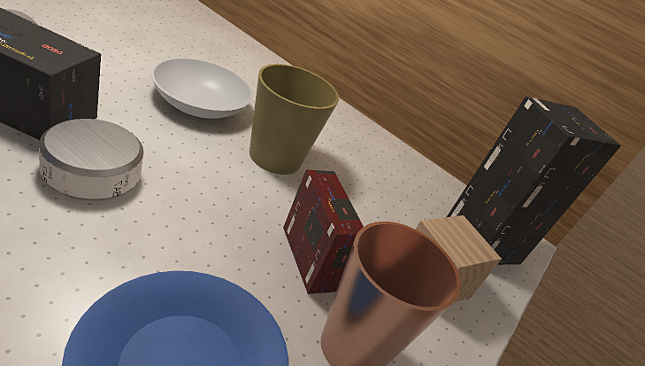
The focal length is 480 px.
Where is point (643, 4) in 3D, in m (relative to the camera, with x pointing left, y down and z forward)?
(-0.407, -0.225, 0.596)

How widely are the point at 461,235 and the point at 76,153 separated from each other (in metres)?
0.364

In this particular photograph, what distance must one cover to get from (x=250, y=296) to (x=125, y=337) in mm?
95

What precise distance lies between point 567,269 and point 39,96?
5.857 ft

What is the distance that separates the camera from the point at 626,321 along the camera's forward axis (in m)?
1.607

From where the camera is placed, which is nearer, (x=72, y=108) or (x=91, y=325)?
(x=91, y=325)

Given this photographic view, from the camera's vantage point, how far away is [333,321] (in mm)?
364

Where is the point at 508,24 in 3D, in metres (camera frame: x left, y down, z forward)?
(-0.274, -0.233, 0.698)

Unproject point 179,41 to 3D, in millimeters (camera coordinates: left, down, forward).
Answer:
(217, -215, 735)

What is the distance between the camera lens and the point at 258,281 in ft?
1.387

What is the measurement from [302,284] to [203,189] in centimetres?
14.7

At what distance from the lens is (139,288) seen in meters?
0.360

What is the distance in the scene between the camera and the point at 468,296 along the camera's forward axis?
0.492 meters

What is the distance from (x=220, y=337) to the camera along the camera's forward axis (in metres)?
0.363

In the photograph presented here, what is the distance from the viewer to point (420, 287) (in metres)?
0.377

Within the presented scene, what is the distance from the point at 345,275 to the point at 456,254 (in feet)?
0.490

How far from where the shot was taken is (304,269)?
0.436 meters

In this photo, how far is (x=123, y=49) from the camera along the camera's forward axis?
66.0 centimetres

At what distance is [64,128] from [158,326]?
211 mm
